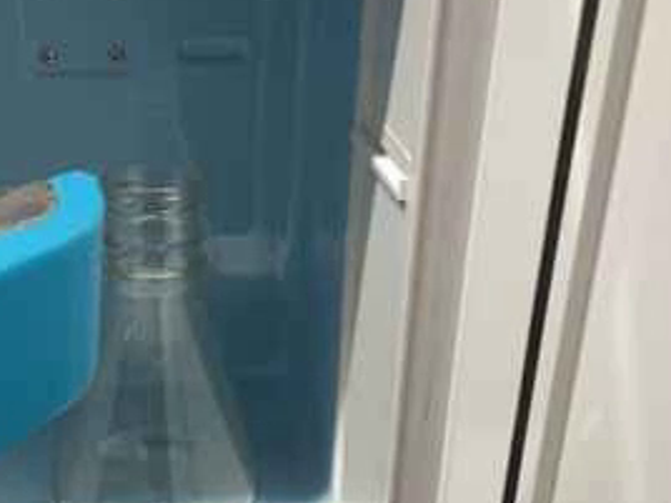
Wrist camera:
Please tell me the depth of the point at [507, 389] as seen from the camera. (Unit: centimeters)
The depth is 30.9 centimeters.
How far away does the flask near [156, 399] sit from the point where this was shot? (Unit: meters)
0.415 meters.
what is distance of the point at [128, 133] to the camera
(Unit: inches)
Estimated at 15.6 inches.
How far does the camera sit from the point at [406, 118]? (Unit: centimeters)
Roughly 33.7 centimeters from the viewpoint.
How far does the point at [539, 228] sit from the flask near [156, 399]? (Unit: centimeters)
That's roughly 18.4 centimeters.
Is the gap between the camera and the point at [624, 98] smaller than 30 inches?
yes
